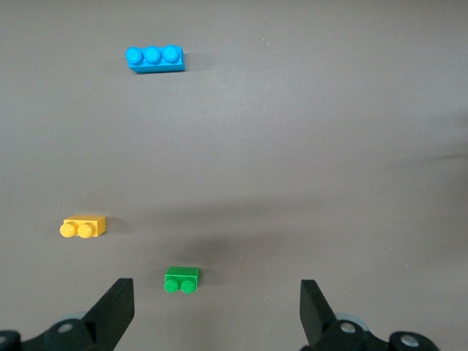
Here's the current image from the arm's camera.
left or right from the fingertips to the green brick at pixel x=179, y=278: left
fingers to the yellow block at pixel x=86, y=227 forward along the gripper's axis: 347 millimetres
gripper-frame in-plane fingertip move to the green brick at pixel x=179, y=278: left by 99 millimetres; down by 162 millimetres
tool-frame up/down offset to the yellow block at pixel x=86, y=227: down by 57 millimetres
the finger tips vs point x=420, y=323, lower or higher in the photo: higher
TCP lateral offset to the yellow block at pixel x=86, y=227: left by 264 millimetres
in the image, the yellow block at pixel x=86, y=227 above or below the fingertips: above
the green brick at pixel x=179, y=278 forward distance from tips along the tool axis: 365 millimetres
